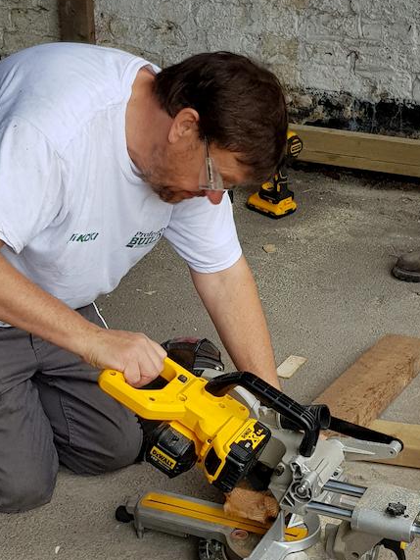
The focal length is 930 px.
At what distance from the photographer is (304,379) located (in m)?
3.26

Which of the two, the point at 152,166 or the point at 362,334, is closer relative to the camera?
the point at 152,166

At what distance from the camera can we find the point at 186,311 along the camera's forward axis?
12.4ft

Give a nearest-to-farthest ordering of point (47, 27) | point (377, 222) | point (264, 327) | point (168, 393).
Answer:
point (168, 393), point (264, 327), point (377, 222), point (47, 27)

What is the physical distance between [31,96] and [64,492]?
1.18 m

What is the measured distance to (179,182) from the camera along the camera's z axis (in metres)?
2.26

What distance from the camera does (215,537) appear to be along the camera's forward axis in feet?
7.70

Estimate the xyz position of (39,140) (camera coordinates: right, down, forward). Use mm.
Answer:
(-383, -312, 2118)

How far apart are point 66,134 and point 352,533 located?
1.12m

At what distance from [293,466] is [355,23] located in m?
3.26

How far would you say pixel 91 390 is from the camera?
2.81 metres

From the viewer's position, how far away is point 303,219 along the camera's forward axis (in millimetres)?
4671

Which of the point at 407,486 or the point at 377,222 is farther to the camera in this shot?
the point at 377,222

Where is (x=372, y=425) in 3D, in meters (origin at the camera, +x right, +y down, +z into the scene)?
(0.50, 0.45, 2.86)

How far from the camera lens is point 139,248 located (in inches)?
101

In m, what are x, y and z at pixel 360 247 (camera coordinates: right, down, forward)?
(0.70, -0.15, 4.33)

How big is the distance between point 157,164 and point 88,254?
0.33m

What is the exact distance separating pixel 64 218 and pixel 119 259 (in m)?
0.29

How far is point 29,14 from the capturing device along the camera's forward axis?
557 cm

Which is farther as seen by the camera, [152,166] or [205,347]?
[205,347]

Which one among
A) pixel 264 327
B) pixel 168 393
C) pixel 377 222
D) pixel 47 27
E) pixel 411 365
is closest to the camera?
pixel 168 393

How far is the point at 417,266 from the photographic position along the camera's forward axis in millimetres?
3959

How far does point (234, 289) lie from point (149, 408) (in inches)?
26.8
